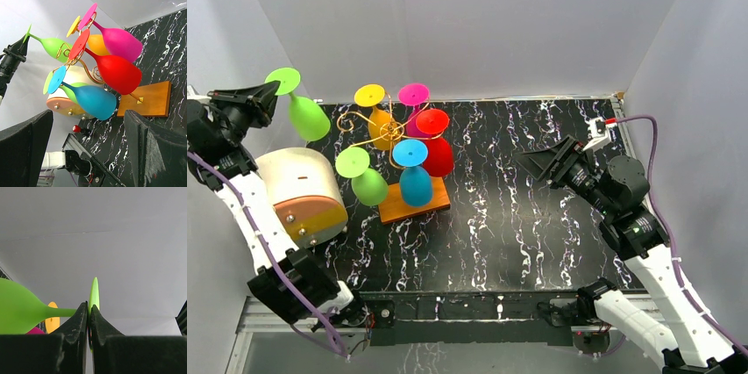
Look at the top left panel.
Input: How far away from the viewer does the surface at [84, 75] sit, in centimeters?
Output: 67.5
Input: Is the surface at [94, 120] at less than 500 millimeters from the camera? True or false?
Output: False.
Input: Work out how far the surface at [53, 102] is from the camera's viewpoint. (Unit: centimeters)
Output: 65.9
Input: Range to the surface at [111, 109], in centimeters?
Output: 40.6
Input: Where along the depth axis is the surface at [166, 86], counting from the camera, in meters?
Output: 0.495
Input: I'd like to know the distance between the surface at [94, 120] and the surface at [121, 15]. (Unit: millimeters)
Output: 603
